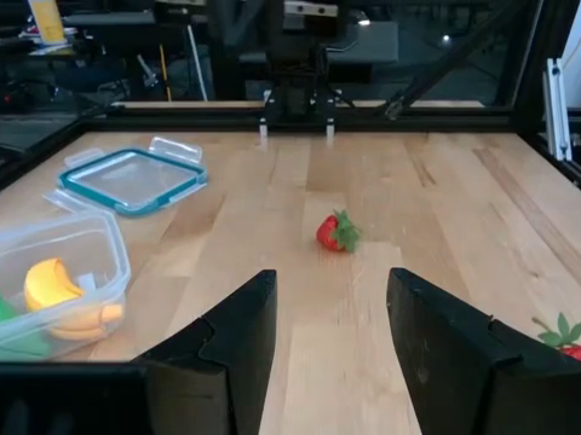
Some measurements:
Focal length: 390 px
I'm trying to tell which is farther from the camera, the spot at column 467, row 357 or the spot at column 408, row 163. spot at column 408, row 163
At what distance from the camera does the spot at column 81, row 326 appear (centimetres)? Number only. 26.8
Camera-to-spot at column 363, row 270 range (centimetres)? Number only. 34.6
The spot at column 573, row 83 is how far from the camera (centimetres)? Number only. 298.2
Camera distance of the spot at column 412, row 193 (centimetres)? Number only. 46.0
